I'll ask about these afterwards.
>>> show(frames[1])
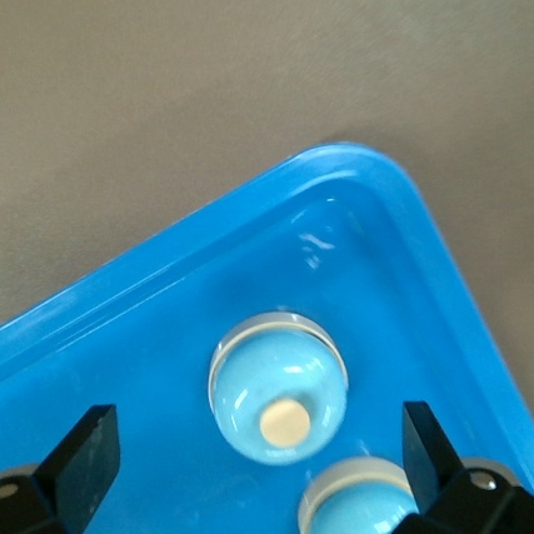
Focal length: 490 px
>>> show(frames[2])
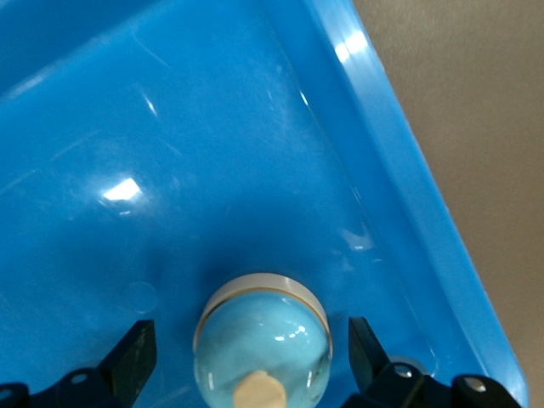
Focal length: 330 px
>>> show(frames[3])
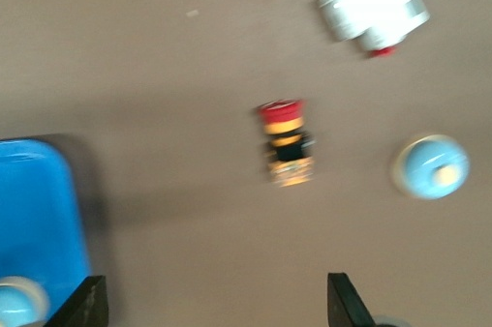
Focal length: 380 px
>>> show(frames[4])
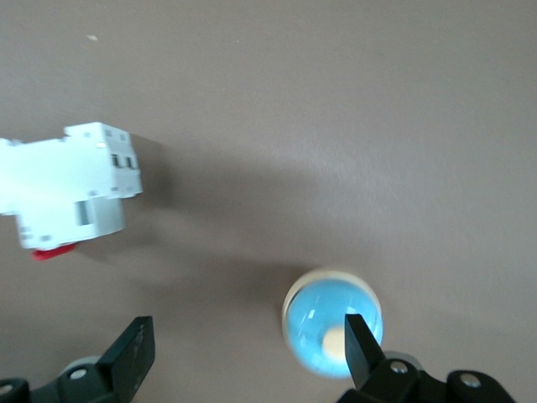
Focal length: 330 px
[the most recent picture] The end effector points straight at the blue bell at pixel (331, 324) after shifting 1.8 inches right and 0.6 inches down.
